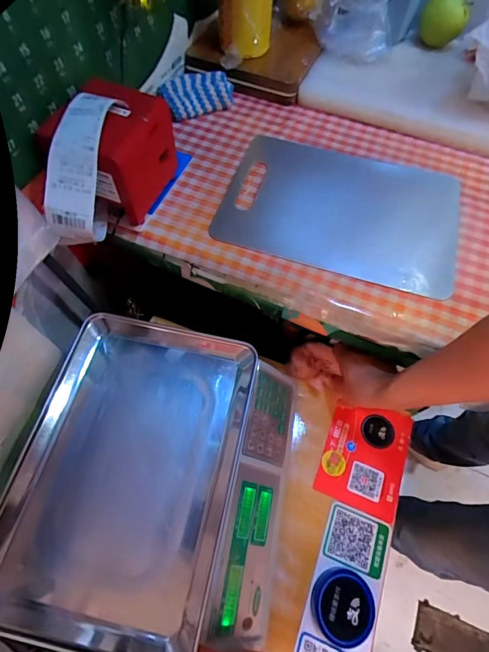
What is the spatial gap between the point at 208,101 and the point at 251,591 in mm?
736

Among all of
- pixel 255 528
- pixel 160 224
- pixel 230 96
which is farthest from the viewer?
pixel 230 96

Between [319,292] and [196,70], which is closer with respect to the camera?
[319,292]

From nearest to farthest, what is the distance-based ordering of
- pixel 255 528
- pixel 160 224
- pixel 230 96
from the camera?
pixel 255 528 < pixel 160 224 < pixel 230 96

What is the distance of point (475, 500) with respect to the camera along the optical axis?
3.658 feet

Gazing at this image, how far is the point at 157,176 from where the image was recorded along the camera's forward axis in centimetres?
50.0

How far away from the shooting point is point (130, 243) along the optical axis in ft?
1.70

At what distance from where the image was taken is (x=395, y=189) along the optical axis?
0.56 metres

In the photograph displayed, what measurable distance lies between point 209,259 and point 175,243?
0.06m

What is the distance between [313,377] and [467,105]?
0.50 m

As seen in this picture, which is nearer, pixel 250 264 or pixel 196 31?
pixel 250 264

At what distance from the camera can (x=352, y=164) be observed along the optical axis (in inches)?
23.10

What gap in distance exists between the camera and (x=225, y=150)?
59.9 centimetres

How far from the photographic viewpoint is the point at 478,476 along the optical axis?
1.12 m

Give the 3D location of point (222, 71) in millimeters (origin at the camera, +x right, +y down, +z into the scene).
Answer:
(-39, -458, 637)

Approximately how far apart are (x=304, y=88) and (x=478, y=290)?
1.543 feet

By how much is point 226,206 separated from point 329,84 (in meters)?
0.35

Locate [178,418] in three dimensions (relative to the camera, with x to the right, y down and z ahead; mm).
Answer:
(-122, 170, 651)

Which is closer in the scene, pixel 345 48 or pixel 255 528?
pixel 255 528

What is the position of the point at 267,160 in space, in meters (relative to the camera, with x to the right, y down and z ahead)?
(0.038, -0.274, 0.586)

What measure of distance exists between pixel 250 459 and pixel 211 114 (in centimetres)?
58.1

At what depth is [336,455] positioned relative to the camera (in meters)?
0.53

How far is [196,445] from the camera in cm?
65.7
